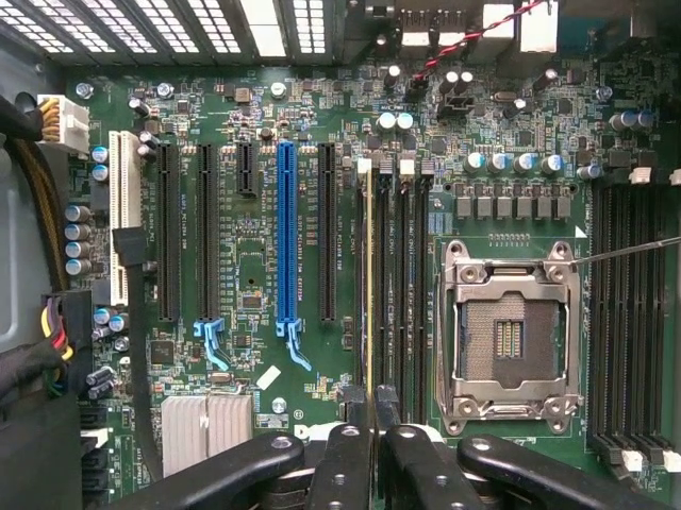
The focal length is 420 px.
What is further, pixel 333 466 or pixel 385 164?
pixel 385 164

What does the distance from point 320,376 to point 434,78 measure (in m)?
0.17

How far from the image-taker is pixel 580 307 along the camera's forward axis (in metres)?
0.22

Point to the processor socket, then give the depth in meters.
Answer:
[511,335], 0.219 meters

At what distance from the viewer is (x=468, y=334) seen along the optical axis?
0.712 feet

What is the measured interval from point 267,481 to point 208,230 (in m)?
0.14

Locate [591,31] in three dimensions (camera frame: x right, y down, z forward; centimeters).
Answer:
(12.8, -11.7, 21.0)

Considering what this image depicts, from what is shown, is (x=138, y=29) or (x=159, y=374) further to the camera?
(x=159, y=374)

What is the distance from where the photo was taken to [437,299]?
0.22 metres

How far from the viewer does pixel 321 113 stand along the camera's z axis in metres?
0.22

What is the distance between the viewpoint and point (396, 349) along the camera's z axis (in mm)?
216

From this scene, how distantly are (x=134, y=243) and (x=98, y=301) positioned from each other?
42mm

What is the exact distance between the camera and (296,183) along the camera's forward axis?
0.21m

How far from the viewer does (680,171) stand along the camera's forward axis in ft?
0.66

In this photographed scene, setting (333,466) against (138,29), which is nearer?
(333,466)

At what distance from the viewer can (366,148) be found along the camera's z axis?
0.22 m

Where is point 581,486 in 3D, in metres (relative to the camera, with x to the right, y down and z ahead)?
(0.048, 0.045, 0.083)

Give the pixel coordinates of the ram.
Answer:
(369, 266)

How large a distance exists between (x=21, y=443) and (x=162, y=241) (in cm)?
10.0
